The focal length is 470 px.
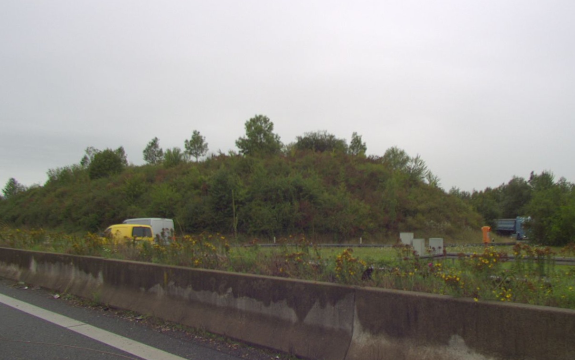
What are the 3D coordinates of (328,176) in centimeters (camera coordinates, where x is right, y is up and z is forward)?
(597, 47, 6882)

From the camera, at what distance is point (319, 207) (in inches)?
2361

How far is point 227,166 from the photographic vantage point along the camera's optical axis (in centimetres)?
7456

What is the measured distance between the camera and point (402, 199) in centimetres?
6527

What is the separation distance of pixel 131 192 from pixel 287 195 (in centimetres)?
2485

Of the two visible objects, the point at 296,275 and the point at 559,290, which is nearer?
the point at 559,290

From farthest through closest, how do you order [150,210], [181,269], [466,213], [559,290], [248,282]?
[466,213] > [150,210] > [181,269] > [248,282] > [559,290]

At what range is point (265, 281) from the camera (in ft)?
18.3

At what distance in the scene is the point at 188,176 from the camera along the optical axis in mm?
72773

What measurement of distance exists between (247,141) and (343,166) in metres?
16.6

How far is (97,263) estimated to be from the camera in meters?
9.09

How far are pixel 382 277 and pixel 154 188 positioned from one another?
223 ft

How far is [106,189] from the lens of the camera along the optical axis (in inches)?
3028

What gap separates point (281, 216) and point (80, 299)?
48146mm

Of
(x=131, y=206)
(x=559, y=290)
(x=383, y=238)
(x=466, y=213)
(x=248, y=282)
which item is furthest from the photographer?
(x=466, y=213)

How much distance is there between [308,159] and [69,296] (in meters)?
63.3

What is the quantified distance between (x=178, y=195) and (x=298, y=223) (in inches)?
700

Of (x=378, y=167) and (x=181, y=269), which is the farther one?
(x=378, y=167)

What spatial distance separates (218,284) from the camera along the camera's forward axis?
6233mm

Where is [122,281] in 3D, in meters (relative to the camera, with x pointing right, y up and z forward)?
(-2.85, -1.70, 8.15)

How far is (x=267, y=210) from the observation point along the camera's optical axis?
189 feet

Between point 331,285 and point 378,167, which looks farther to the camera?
point 378,167

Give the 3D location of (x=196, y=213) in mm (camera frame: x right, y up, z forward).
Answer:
(-11116, -4028, 58158)
